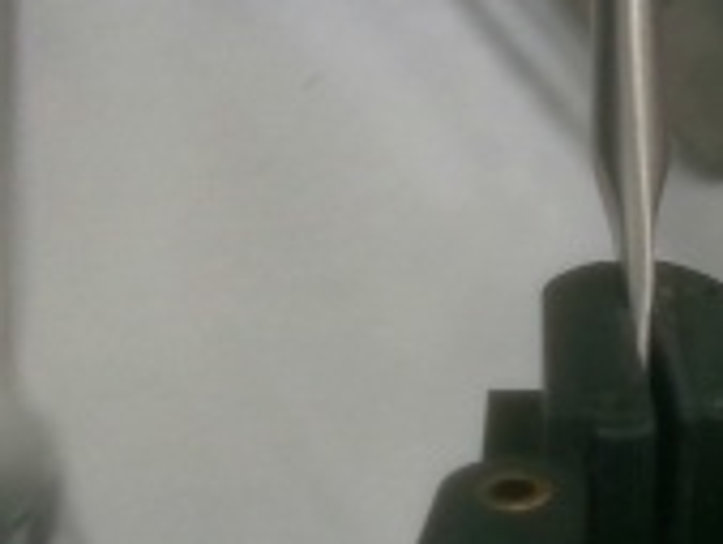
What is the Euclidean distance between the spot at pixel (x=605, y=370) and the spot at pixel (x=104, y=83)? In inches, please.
7.6 inches
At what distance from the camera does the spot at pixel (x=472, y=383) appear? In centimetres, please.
20.9 centimetres
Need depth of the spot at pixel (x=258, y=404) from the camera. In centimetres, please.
21.0 centimetres
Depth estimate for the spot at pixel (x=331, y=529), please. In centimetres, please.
19.8 centimetres
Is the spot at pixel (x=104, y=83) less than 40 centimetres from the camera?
Yes
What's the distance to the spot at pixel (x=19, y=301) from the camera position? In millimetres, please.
222 millimetres
